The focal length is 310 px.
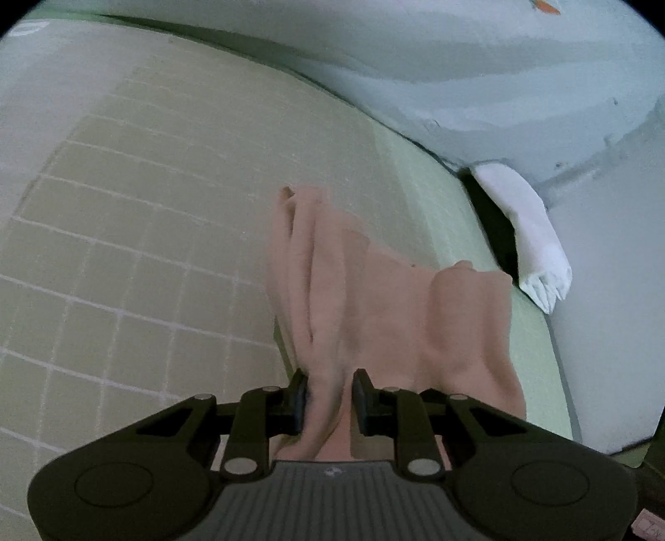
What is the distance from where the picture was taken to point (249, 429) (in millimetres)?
73

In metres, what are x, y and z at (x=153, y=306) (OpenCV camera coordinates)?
(-0.107, 0.007, 0.163)

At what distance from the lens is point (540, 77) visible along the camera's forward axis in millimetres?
393

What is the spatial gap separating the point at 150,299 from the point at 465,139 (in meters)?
0.66

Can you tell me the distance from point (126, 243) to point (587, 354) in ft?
2.80

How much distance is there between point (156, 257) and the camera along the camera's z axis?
17.7 centimetres

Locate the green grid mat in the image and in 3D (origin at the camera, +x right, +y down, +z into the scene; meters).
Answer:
(125, 250), at (-0.134, -0.029, 0.166)

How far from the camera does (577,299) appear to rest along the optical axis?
23.28 inches

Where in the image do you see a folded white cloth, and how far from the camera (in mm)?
(528, 237), 491 mm

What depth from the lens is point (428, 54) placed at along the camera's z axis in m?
0.40

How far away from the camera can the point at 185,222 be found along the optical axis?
0.20 metres

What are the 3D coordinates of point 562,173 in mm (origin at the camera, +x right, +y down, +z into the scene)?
(645, -339, 632)

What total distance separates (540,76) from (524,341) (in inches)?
20.97

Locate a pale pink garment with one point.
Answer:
[374,316]

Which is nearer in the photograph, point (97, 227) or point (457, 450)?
point (457, 450)

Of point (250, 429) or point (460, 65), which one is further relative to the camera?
point (460, 65)

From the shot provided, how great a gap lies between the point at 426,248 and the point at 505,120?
421 mm

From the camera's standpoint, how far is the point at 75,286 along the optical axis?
13.7 cm

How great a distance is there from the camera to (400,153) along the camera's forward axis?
0.51 meters

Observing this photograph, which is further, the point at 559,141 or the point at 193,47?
the point at 559,141
